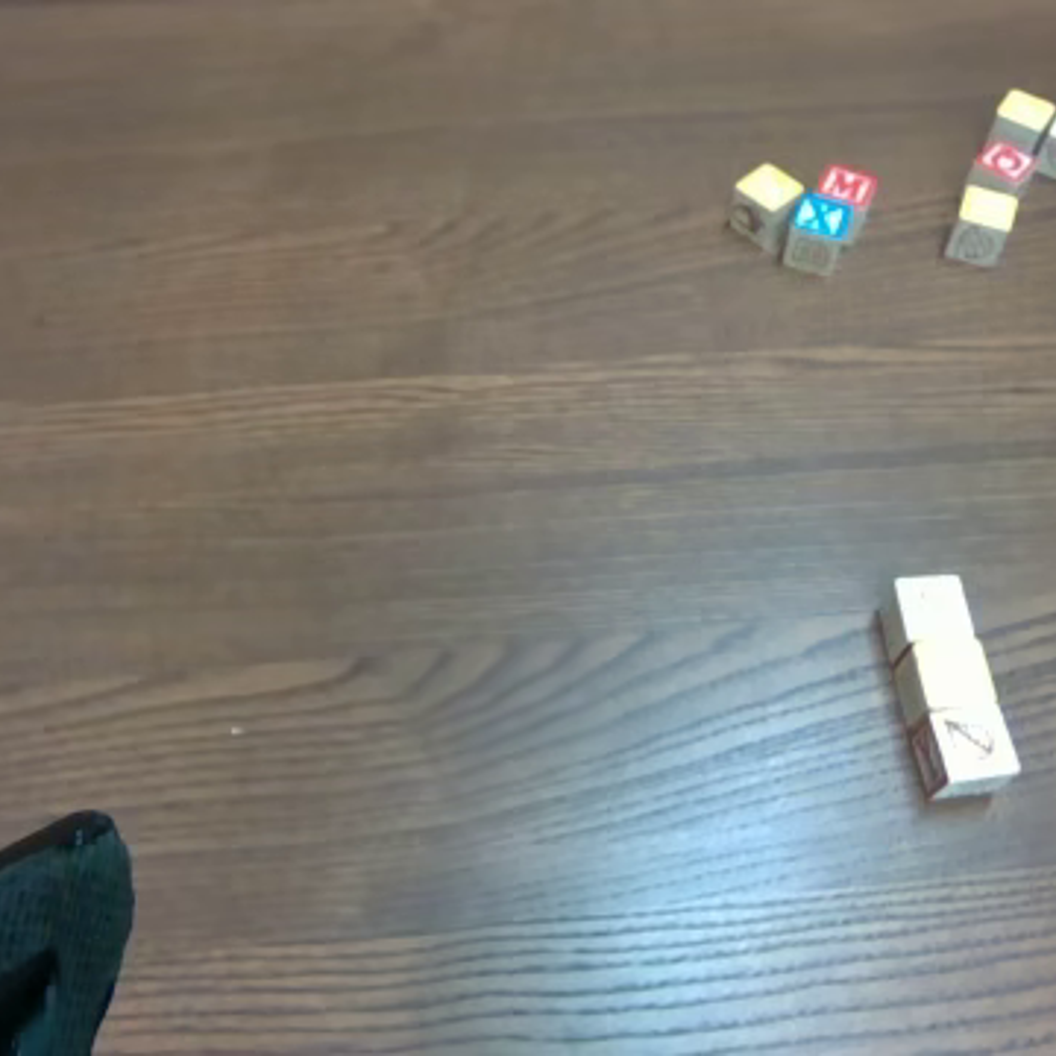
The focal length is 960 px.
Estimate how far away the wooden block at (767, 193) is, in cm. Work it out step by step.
True size ≈ 3.9 cm
Edge pixels: (751, 235), (777, 170)
Size in the image = √((777 − 751)² + (235 − 170)²) = 70 px
Depth = focal length × true size / size in the image = 960 × 3.9 / 70 = 53.5 cm
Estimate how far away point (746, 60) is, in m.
0.656
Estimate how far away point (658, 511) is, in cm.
47.2
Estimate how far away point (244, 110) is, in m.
0.616
